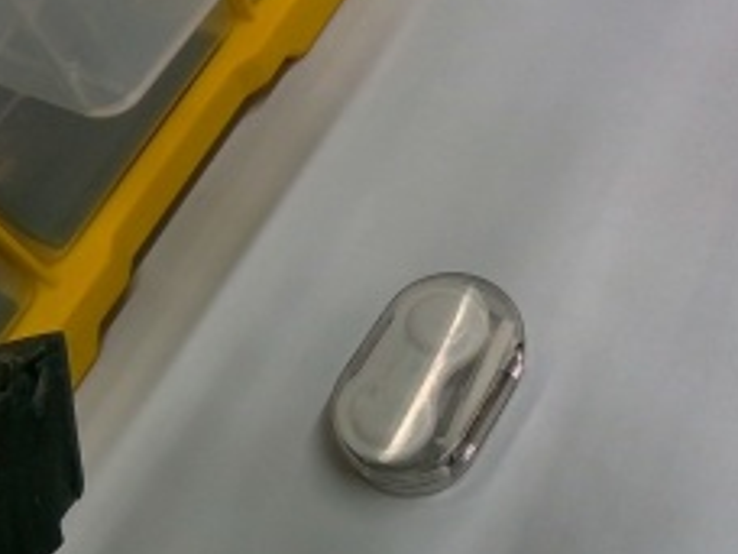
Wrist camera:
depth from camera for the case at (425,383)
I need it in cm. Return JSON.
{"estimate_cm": 18.4}

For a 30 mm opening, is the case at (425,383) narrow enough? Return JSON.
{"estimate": false}

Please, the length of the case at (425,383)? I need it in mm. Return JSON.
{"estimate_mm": 63}

